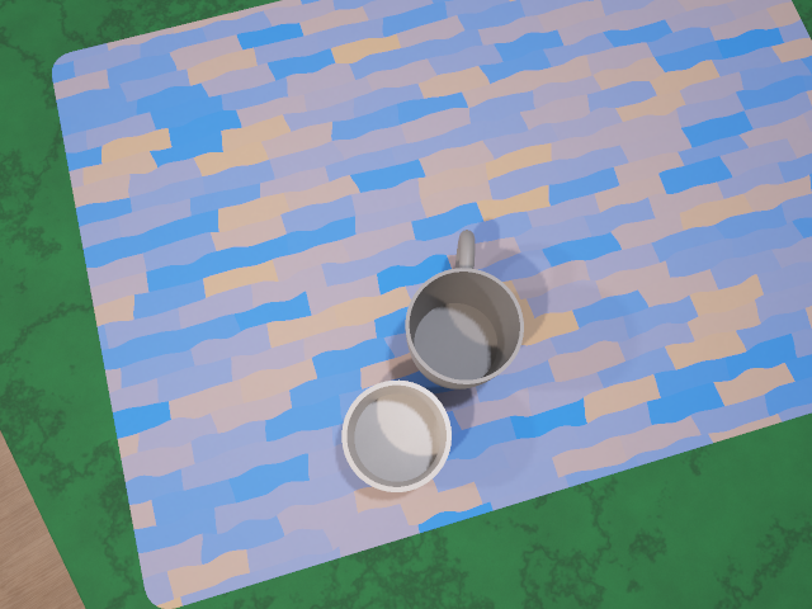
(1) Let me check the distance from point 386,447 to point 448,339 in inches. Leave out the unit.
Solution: 3.5
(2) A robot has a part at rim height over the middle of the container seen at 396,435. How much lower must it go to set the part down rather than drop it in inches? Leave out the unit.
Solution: 1.8
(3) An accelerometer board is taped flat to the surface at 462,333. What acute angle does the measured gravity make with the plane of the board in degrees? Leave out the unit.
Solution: 90
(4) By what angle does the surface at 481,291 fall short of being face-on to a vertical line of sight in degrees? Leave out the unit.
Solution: 87
